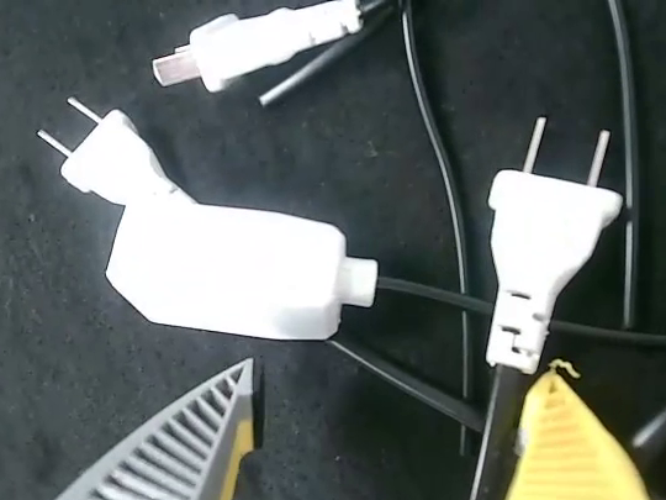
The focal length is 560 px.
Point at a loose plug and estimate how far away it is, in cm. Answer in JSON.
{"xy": [546, 222], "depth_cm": 11.6}
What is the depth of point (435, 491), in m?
0.132
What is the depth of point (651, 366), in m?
0.118
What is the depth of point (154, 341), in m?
0.161
